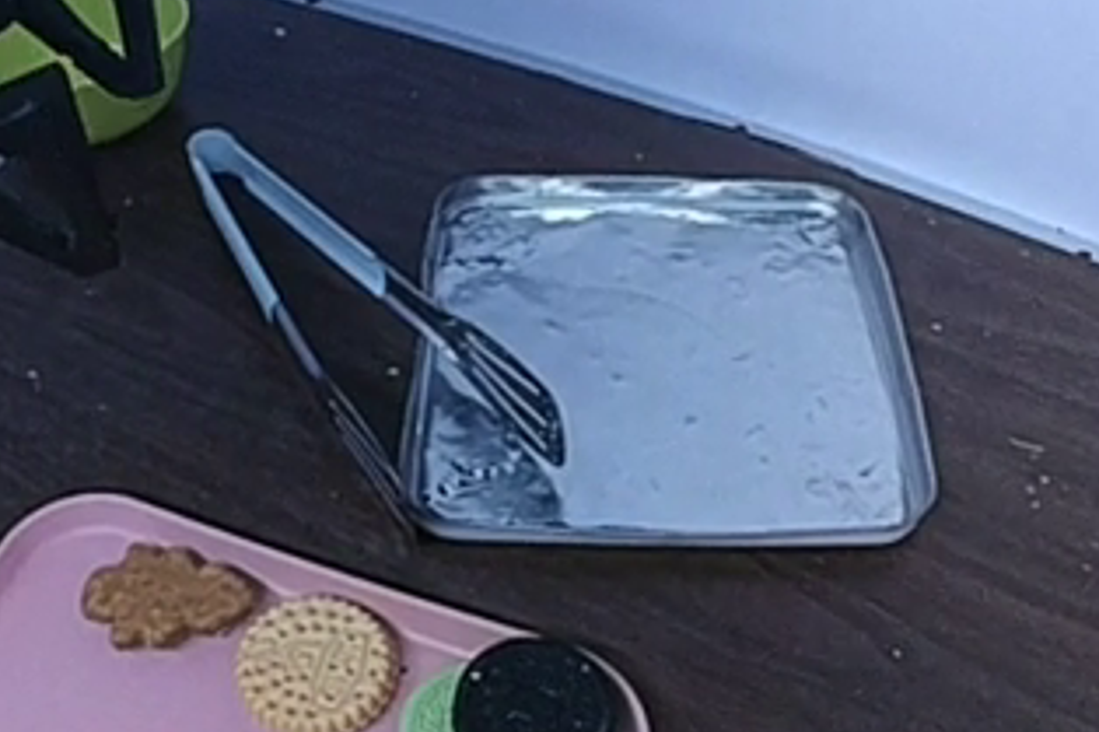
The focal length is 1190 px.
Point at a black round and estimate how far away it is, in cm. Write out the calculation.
Pixel: (537, 705)
Edge pixels: (453, 712), (617, 712)
Apparent size = 617 - 453 = 164 px
True size ≈ 4.6 cm
Distance = focal length · true size / apparent size = 1190 · 4.6 / 164 = 33.4 cm
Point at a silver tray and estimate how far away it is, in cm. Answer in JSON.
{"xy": [708, 323], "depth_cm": 45.8}
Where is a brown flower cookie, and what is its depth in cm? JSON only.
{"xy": [155, 600], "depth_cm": 35.7}
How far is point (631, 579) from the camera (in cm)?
37.6
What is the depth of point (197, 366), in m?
0.451
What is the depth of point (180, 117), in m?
0.578
